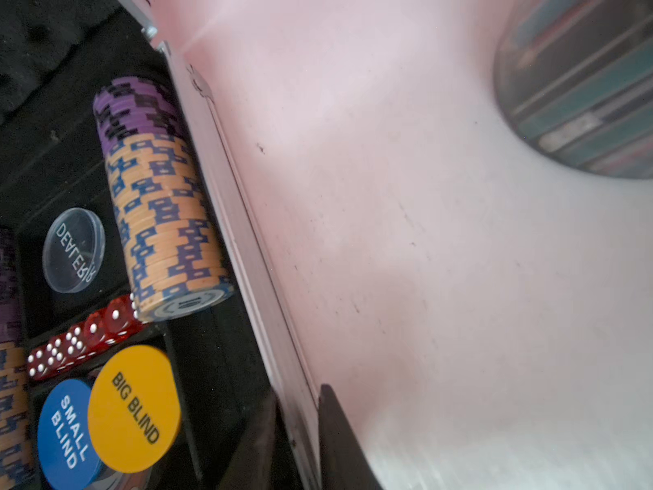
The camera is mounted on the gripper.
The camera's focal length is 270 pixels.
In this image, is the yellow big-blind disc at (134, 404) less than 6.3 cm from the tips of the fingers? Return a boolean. false
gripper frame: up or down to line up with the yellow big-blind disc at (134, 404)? down
